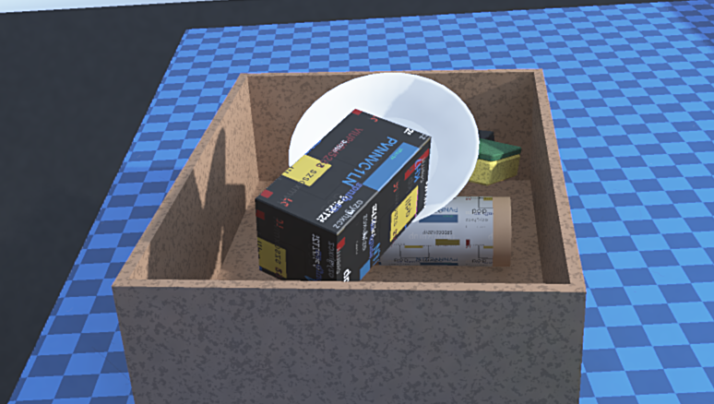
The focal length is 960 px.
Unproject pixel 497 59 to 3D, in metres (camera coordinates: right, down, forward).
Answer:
(0.193, -0.196, 1.328)

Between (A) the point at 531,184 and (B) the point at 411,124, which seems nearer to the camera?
(B) the point at 411,124

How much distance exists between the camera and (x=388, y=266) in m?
0.851

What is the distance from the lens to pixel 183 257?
74.8 cm

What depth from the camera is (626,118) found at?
1122mm

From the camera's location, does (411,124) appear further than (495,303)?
Yes

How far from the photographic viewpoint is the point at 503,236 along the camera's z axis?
2.638ft

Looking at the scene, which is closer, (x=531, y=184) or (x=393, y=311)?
(x=393, y=311)

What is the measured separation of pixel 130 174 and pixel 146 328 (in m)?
0.451

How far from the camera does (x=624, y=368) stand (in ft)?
2.331

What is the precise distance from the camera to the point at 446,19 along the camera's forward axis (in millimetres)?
1505

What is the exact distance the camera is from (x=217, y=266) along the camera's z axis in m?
0.850

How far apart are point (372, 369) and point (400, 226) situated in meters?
0.132

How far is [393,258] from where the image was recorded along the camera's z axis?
2.707 feet

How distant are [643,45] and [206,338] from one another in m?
0.923

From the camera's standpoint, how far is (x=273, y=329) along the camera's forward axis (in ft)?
2.046

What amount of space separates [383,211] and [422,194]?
0.214ft

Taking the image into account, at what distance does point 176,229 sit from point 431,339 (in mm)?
228

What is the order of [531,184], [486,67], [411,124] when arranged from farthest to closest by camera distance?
[486,67], [531,184], [411,124]

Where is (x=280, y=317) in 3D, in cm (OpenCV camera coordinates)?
(-4.9, 7.4, 61.9)

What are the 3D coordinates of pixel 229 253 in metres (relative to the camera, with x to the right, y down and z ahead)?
(-0.118, 0.047, 0.886)

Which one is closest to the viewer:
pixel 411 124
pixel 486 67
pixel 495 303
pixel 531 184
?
pixel 495 303

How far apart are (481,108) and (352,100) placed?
0.596ft
